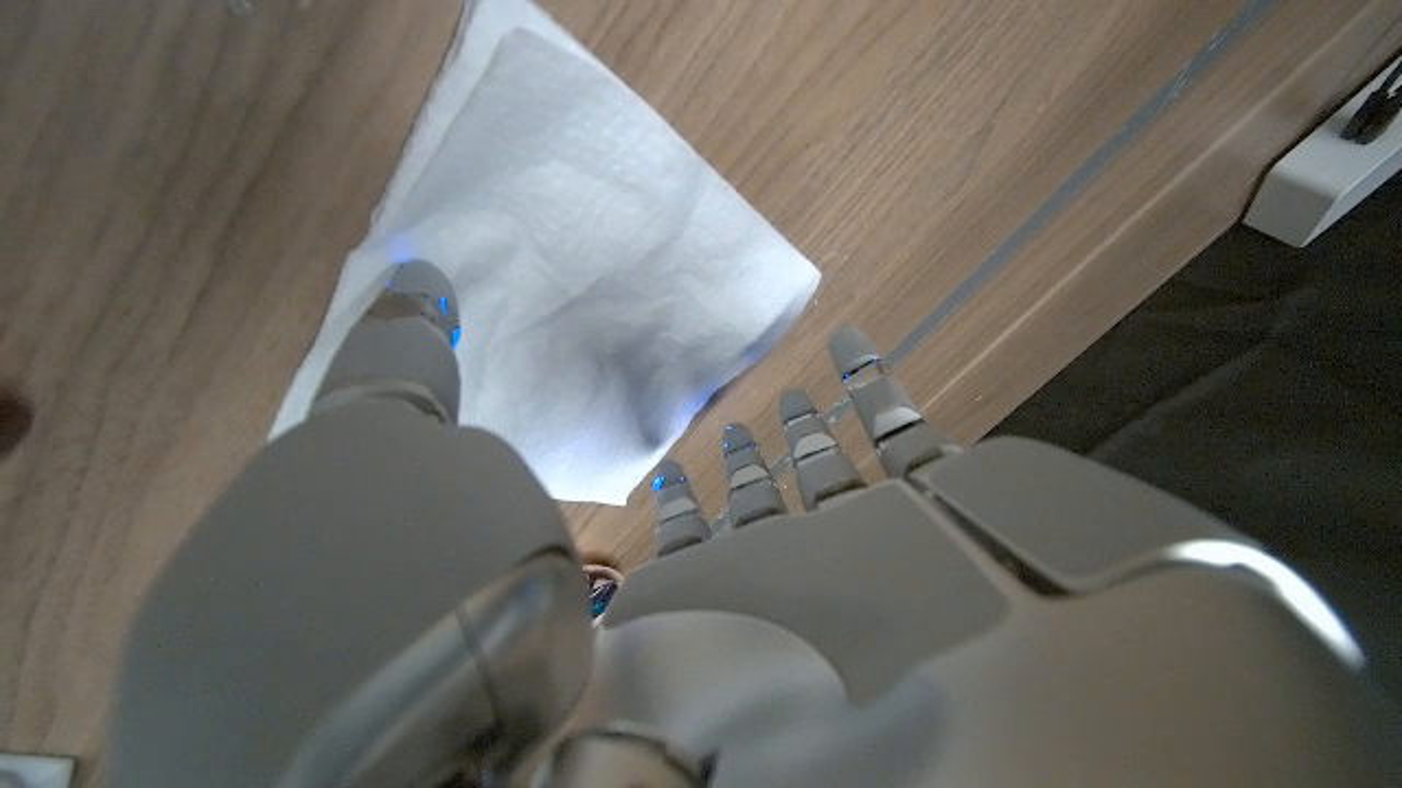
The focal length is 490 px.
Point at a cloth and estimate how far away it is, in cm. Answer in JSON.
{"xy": [575, 263], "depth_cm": 15.0}
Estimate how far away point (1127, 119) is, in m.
0.239
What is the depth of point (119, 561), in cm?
14.9
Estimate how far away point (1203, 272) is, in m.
0.414
